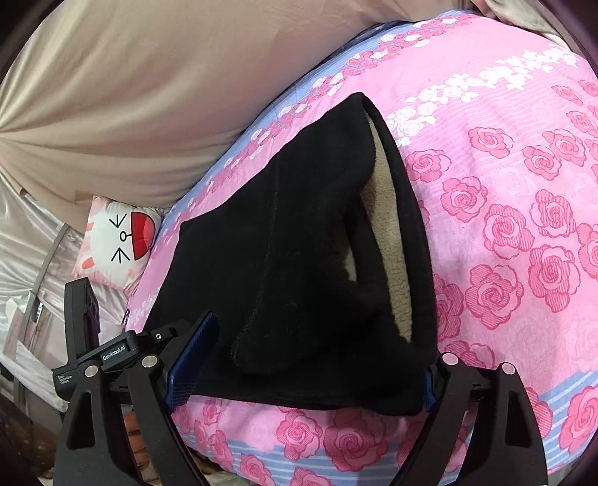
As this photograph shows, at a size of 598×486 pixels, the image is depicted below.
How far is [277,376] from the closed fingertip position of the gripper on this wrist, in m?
0.04

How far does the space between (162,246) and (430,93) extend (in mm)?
767

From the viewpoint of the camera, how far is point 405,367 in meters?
0.07

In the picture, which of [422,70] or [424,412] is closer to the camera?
[424,412]

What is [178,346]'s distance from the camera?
0.08 meters

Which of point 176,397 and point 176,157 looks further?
point 176,157

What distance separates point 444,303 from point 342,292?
0.176 ft

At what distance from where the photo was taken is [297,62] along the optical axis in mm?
381

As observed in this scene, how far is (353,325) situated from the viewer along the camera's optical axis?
0.09 m

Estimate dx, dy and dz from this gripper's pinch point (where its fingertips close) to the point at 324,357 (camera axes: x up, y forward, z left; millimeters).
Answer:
(-12, -32, -10)

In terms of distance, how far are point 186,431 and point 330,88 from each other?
20.73 inches

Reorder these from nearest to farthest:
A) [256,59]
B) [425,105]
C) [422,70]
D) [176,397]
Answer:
[176,397]
[425,105]
[422,70]
[256,59]

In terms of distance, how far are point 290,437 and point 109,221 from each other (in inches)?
36.66

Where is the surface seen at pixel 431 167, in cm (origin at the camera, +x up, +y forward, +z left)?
(5.7, 13.2, -8.9)

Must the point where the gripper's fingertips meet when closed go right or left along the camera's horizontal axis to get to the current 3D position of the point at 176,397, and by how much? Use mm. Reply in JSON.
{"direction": "left", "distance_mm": 46}

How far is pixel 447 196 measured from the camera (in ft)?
0.38

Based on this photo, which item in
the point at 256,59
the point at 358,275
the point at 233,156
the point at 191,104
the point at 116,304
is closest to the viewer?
the point at 358,275

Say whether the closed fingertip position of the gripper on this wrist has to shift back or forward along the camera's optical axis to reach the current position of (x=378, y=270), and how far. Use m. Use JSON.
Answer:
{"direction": "back", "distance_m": 0.033}

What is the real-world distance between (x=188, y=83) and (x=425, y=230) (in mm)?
519

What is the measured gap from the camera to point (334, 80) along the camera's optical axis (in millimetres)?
343

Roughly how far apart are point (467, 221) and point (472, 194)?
19mm

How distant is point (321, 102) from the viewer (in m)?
0.33

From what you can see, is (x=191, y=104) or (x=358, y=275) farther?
(x=191, y=104)

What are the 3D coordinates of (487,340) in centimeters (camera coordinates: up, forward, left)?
(-3.9, 7.1, -8.2)

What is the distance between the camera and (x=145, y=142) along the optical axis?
464mm

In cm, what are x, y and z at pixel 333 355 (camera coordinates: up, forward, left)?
(-4.6, 9.5, -1.5)

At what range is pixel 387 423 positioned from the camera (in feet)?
0.27
